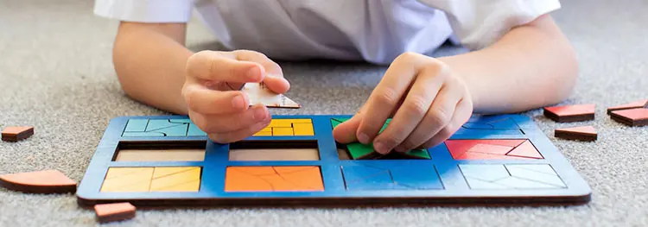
- What's the z-distance of the orange puzzle piece near (273, 179) from the camera?
a: 33.8 centimetres
b: 63.5 centimetres
c: 119.1 centimetres
d: 223.3 centimetres
- b
- In terms of distance from the camera, does the red puzzle piece near (492, 149) exceed the spot at (555, 99)?
a: Yes
b: No
- b
- Ranking the spot at (305, 20) and the light blue puzzle piece near (524, 184) by distance from the camera, which comes out farther?
a: the light blue puzzle piece near (524, 184)
b: the spot at (305, 20)
- b
- Checking: how far is the spot at (643, 142) from my camera right now?
a: 24.1 centimetres
b: 127.5 centimetres
c: 42.0 centimetres
d: 73.2 centimetres
- d
- How far away does the white puzzle piece near (267, 97) sit from the point where this was shot?
a: 19.0 centimetres
b: 66.1 centimetres
c: 35.4 centimetres
- b
- So how far away from us is the spot at (510, 147) in this picture?
a: 197.8 centimetres
b: 69.6 centimetres
c: 117.3 centimetres
- b
- What's the as-the-crow-flies distance from the orange puzzle piece near (273, 179) to the red puzzle piece near (492, 149)?
a: 15.3 centimetres
b: 35.3 centimetres
c: 53.5 centimetres
d: 23.2 centimetres
- a
